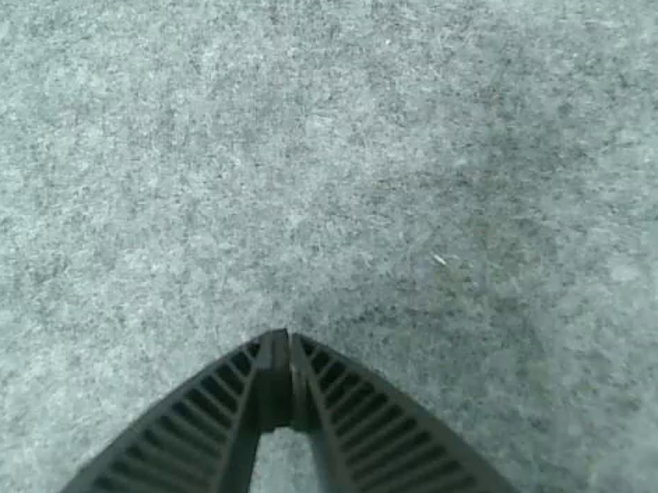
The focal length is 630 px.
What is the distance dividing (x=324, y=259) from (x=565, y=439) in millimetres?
72

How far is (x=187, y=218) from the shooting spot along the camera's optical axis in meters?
0.171

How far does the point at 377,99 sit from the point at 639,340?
0.301 feet

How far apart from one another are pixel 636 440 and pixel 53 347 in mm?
144

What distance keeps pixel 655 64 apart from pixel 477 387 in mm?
103

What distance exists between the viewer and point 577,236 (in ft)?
0.533

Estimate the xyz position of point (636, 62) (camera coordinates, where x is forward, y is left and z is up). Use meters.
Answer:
(0.176, -0.085, 0.051)

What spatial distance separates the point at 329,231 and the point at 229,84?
0.177 feet

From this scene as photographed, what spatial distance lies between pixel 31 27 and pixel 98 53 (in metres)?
0.025

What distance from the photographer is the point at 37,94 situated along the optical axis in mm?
186

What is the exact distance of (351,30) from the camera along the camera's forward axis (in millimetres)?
185

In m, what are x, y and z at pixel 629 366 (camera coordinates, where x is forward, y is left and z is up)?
(0.152, -0.072, -0.029)

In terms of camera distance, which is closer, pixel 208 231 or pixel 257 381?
pixel 257 381

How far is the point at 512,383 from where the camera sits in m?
0.153

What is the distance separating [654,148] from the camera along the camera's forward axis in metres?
0.168

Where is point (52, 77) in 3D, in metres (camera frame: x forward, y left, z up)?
(0.187, 0.082, 0.050)

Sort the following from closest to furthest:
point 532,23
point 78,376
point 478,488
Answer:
point 478,488 → point 78,376 → point 532,23

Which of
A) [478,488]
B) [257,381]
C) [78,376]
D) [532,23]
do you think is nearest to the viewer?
[478,488]

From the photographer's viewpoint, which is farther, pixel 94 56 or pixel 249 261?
pixel 94 56

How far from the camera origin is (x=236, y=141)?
6.96 inches

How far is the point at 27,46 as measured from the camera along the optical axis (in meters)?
0.191

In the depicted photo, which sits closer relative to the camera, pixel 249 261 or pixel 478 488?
pixel 478 488

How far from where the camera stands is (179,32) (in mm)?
189
